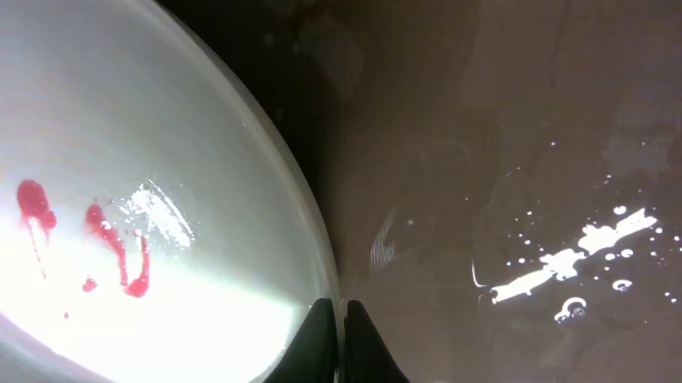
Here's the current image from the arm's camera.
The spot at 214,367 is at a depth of 13 cm.
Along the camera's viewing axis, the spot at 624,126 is 8 cm out.
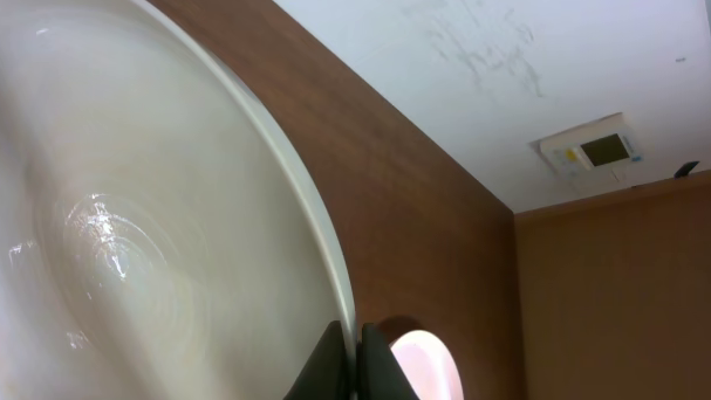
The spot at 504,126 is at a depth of 63 cm.
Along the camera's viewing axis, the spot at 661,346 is 62 cm out.
